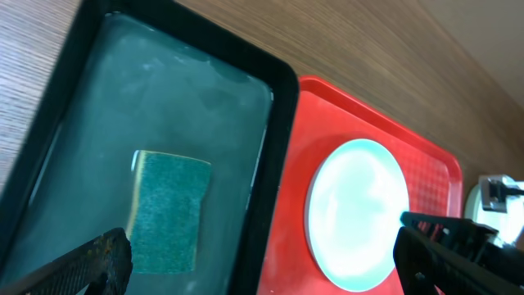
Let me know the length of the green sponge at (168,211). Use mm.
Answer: 89 millimeters
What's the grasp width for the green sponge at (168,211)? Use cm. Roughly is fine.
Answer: 5 centimeters
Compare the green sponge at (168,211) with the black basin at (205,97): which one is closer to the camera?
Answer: The green sponge
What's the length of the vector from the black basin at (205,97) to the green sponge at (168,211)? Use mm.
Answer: 110 millimeters
